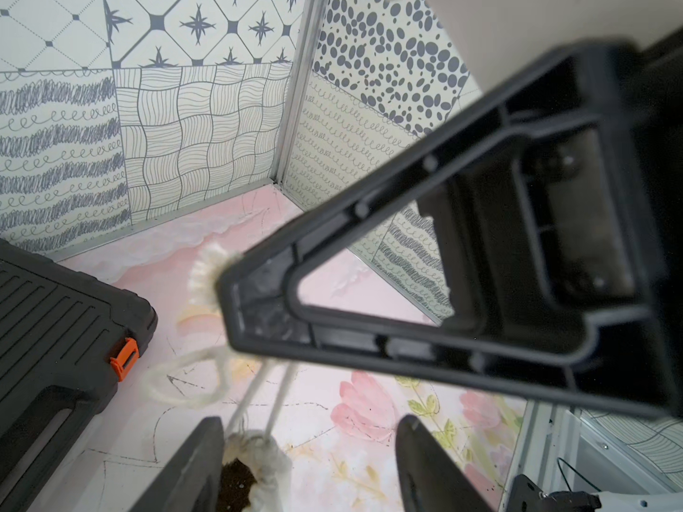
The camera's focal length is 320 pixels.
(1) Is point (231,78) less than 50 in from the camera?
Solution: Yep.
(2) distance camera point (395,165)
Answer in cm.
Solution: 6.3 cm from the camera.
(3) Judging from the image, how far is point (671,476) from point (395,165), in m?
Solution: Straight line: 0.866 m.
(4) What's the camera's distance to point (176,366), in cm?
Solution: Depth: 43.9 cm.
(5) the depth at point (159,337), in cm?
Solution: It's about 45.7 cm away.
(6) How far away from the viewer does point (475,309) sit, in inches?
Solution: That's 3.3 in.
